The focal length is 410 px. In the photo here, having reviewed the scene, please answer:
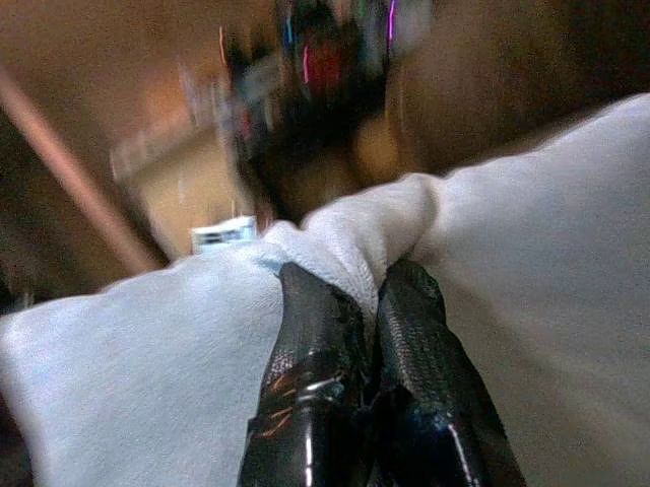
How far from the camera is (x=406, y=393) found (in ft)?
0.196

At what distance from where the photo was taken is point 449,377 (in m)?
0.060

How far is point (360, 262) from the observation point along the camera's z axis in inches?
3.18

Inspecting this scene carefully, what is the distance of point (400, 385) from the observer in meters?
0.061

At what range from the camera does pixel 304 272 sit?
0.265ft

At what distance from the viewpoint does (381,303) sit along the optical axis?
0.245 ft

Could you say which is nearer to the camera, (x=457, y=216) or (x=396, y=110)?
(x=457, y=216)

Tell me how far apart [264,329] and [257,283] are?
0.012 m

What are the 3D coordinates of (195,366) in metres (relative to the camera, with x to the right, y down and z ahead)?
(-0.028, 0.028, 0.091)

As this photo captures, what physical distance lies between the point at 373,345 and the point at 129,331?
0.062 m

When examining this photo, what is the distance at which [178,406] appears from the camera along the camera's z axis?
8.7 cm

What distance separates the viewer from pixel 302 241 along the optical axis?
0.089 metres

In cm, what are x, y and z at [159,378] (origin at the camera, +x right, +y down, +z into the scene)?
(-3.6, 3.0, 9.0)

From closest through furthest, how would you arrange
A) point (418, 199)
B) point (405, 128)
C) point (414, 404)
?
point (414, 404) → point (418, 199) → point (405, 128)

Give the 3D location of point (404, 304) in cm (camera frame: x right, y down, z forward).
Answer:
(1.4, 1.1, 7.2)

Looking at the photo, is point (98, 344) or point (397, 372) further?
point (98, 344)

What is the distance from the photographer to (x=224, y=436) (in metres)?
0.082

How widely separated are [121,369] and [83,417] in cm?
1.1

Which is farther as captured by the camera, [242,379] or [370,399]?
[242,379]

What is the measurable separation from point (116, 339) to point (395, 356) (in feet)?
0.225

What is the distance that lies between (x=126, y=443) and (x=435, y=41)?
83.9cm

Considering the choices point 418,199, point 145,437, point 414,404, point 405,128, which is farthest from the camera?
point 405,128

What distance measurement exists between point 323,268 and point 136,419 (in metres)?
0.051
